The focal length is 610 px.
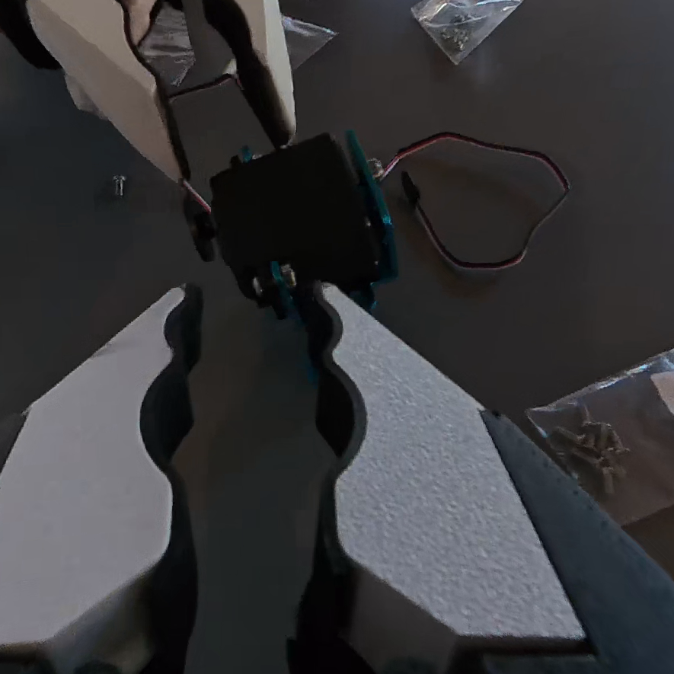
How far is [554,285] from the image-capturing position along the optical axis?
0.231 meters

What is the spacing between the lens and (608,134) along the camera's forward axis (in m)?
0.284

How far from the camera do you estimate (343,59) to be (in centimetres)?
32.3

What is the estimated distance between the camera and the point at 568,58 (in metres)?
0.320

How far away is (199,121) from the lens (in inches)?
11.45

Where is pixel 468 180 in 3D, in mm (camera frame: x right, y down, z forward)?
(52, -65, 265)

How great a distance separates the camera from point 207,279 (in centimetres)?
23.0

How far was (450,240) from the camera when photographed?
0.244m

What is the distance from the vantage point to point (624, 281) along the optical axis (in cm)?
23.2

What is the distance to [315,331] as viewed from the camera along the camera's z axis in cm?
13.0

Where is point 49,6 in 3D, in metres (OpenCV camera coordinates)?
(-0.082, -0.093, 0.164)
